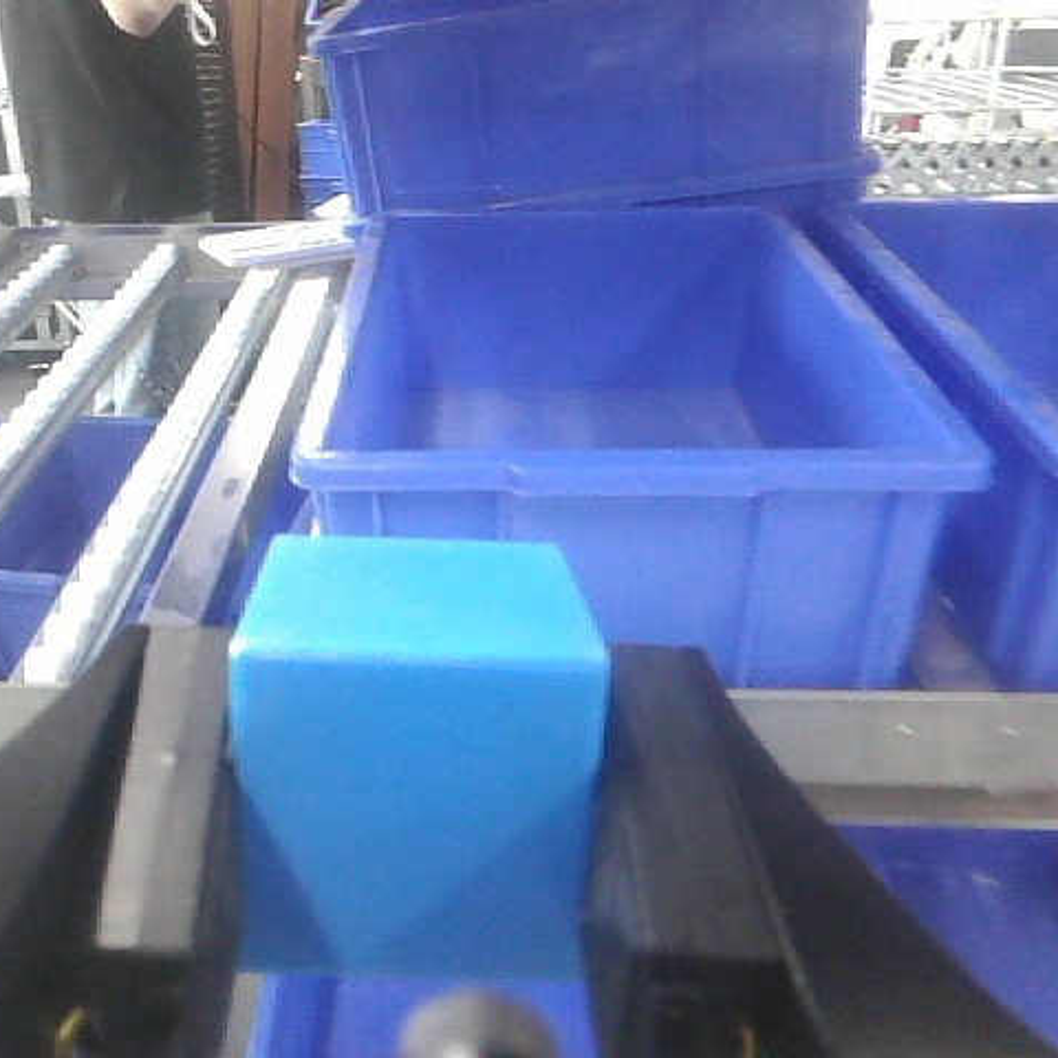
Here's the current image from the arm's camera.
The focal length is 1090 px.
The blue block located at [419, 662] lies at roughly 3.6 in from the camera.
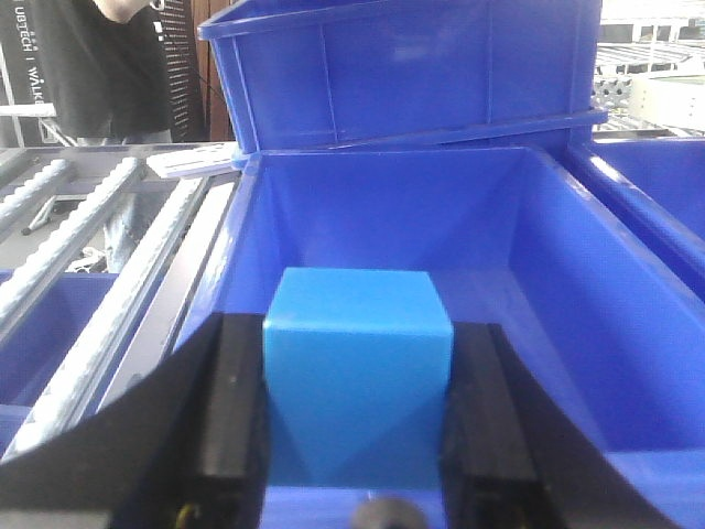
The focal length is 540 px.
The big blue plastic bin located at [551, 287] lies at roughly 23.1 in from the camera.
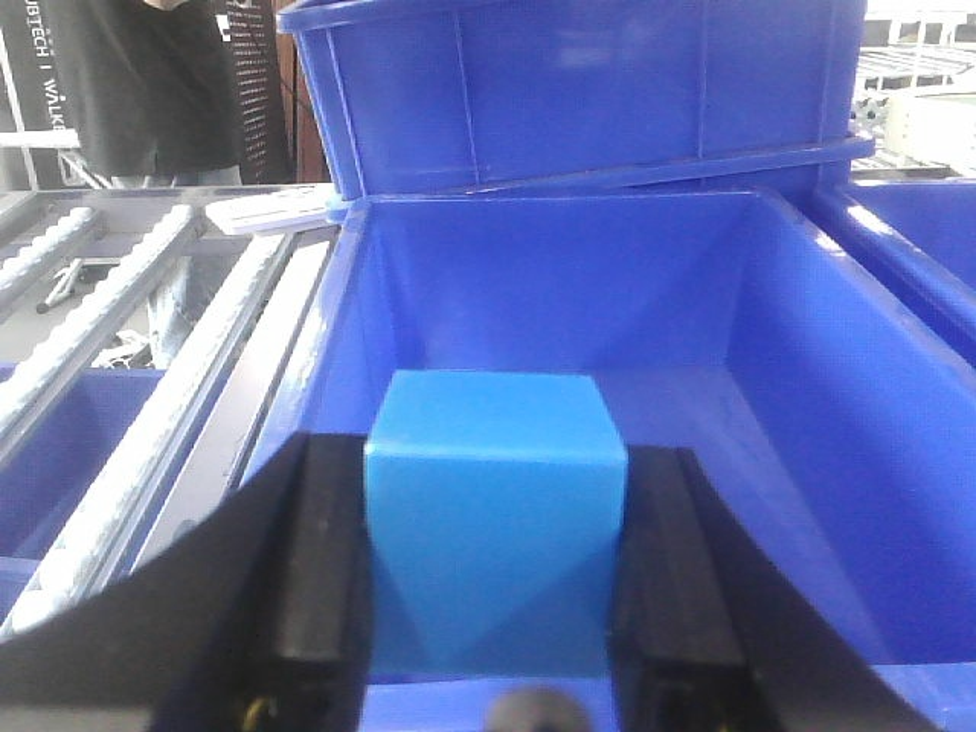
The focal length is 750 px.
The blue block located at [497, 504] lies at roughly 3.8 in from the camera.
